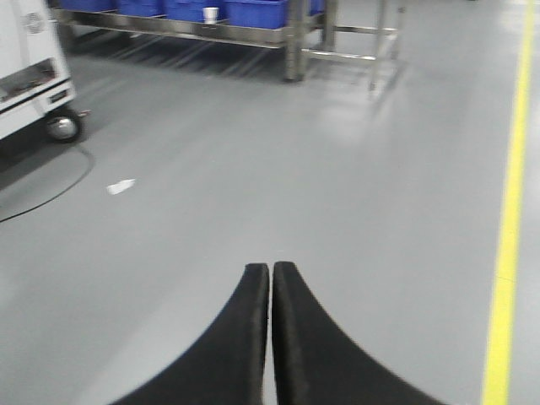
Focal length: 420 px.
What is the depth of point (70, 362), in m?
1.205
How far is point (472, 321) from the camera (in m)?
1.253
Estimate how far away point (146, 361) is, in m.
1.197
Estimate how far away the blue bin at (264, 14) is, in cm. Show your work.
Physical size ≈ 35.9 cm
Edge pixels: (228, 14), (286, 14)
Apparent size = 286 − 228 = 58 px
Depth = focal length × physical size / apparent size = 420 × 35.9 / 58 = 260.0 cm
